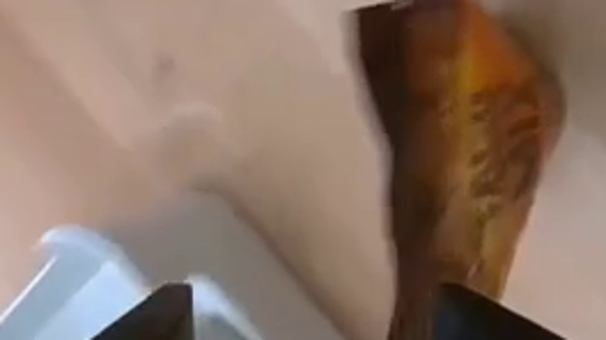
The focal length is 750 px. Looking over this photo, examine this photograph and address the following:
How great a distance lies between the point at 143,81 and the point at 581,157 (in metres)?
0.163

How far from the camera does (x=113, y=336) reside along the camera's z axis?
0.081 m

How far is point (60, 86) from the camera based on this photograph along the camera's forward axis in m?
0.310

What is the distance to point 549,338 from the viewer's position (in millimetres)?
83

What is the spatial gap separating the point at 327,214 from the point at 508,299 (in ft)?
0.230

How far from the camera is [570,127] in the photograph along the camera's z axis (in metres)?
0.239

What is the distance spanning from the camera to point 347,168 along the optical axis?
0.887ft

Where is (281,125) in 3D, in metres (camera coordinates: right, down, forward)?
(-0.008, -0.016, 0.276)

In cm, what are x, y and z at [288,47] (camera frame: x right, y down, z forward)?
(-0.6, -4.4, 26.7)

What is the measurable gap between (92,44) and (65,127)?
0.040 m

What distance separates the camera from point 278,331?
24.8 cm

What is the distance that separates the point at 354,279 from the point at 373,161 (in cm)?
4.6

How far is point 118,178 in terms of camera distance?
31.0 cm

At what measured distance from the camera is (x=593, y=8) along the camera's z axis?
228 millimetres

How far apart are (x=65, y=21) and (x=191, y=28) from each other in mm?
59

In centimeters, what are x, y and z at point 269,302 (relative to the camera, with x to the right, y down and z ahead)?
(-1.2, 4.5, 25.4)

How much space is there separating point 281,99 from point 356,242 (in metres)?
0.059

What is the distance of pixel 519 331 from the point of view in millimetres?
85
